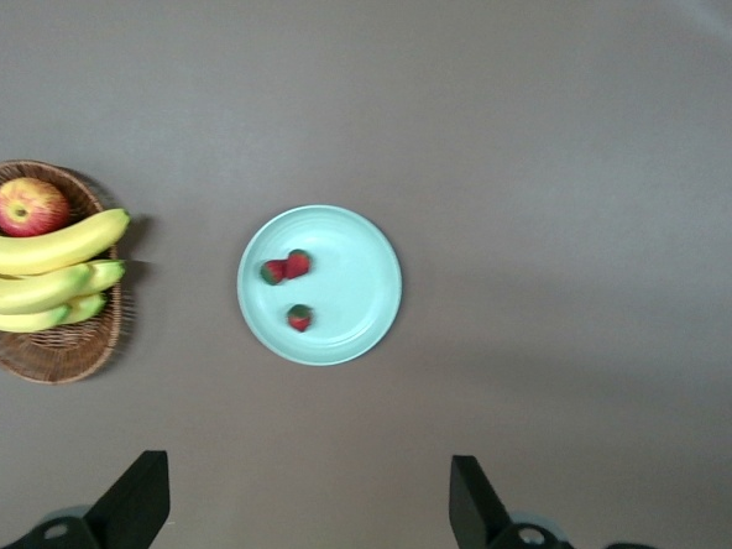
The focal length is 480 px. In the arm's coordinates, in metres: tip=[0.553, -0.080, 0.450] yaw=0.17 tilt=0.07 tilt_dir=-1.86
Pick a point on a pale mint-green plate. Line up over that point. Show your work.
Pale mint-green plate: at (351, 287)
Where the gripper would land: (343, 298)
Gap right in the picture ~ 0.011 m
Gap up in the picture ~ 0.014 m
Picture right, in the arm's axes = (cos(yaw), sin(yaw)) = (cos(0.17), sin(0.17)) = (0.986, 0.169)
Picture up, in the arm's axes = (-sin(yaw), cos(yaw)) = (-0.169, 0.986)
Move = gap right * picture right + gap up * picture up = 0.011 * (0.986, 0.169) + 0.014 * (-0.169, 0.986) = (0.008, 0.016) m
Goal = tip + move = (0.553, -0.080) + (0.008, 0.016) = (0.561, -0.064) m
Length of the move = sqrt(0.008**2 + 0.016**2) = 0.018 m
Lined up already (within 0.02 m)? 0.018 < 0.02, so yes
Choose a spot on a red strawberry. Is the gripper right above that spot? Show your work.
Red strawberry: at (299, 315)
Where the gripper would land: (343, 298)
Gap right in the picture ~ -0.053 m
Gap up in the picture ~ -0.018 m
Picture right, in the arm's axes = (cos(yaw), sin(yaw)) = (cos(0.17), sin(0.17)) = (0.986, 0.169)
Picture up, in the arm's axes = (-sin(yaw), cos(yaw)) = (-0.169, 0.986)
Move = gap right * picture right + gap up * picture up = -0.053 * (0.986, 0.169) + (-0.018) * (-0.169, 0.986) = (-0.049, -0.027) m
Goal = tip + move = (0.553, -0.080) + (-0.049, -0.027) = (0.504, -0.107) m
Length of the move = sqrt((-0.049)**2 + (-0.027)**2) = 0.056 m
Lined up (within 0.02 m)? 0.056 >= 0.02, so no
